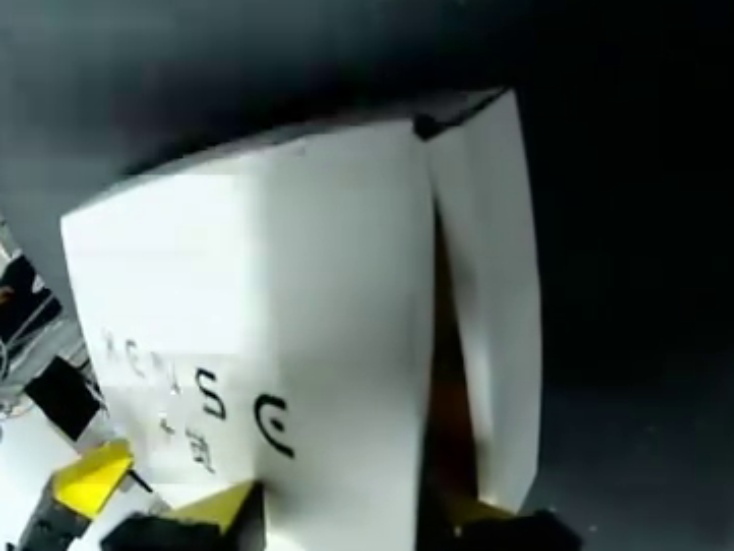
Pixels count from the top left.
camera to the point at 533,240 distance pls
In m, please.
Approximately 0.095 meters.
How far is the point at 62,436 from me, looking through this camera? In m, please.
The camera is 2.434 meters from the point at 62,436.
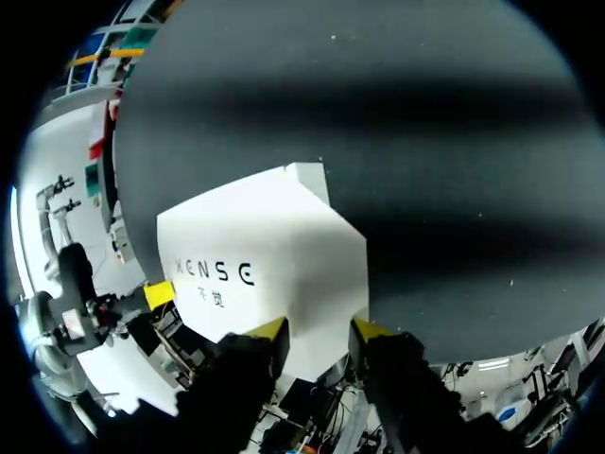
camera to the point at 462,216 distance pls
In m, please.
Approximately 0.098 meters.
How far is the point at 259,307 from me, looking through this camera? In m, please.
The camera is 0.130 meters from the point at 259,307.
